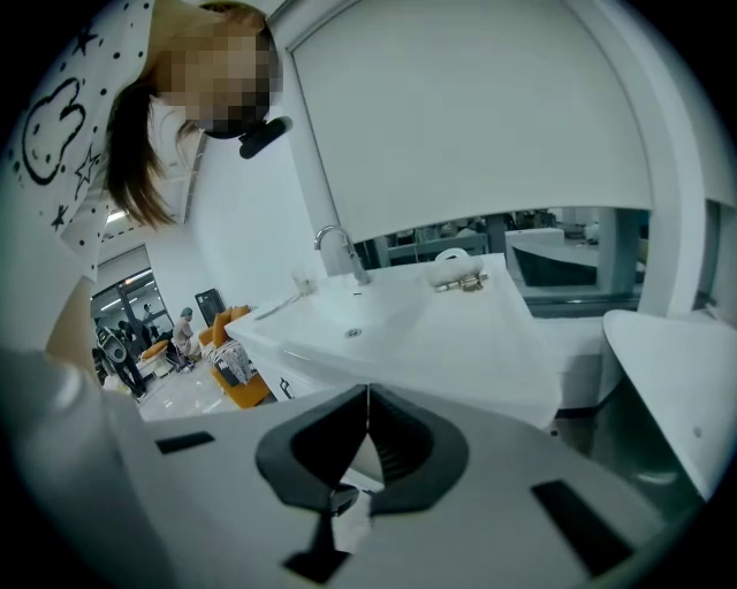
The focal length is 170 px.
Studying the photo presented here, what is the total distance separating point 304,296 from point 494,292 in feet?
2.609

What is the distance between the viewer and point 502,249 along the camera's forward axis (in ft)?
2.011

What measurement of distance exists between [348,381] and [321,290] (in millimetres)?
641

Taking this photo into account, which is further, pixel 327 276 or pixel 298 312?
pixel 327 276

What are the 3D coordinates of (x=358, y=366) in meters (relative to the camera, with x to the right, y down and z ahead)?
(-0.018, 0.102, 0.237)

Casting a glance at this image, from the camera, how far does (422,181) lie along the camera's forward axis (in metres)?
0.629

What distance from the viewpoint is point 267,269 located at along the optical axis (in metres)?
1.181

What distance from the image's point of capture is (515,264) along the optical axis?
46.37 inches

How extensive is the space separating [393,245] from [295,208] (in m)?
0.864

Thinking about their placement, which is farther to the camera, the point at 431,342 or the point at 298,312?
the point at 298,312

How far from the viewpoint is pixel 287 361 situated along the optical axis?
13.14 inches

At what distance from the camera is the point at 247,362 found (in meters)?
0.922

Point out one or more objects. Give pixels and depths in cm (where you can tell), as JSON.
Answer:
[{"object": "white sink", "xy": [393, 328]}, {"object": "faucet", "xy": [359, 272], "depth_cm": 63.2}]

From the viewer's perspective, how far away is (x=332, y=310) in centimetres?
65.1

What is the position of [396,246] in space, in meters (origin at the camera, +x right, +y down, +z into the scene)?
(0.214, -0.407, 1.426)

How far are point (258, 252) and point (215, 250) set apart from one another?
1.336 meters

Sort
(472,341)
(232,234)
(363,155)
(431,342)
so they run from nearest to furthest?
1. (472,341)
2. (431,342)
3. (363,155)
4. (232,234)

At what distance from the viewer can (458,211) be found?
61.1 cm
